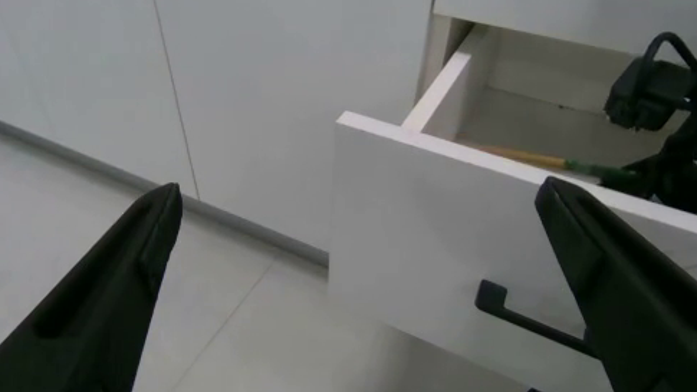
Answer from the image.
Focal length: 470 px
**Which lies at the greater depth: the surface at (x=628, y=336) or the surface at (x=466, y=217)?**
The surface at (x=466, y=217).

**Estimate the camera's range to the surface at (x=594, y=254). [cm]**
11cm.

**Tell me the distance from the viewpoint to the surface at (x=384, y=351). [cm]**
75cm.

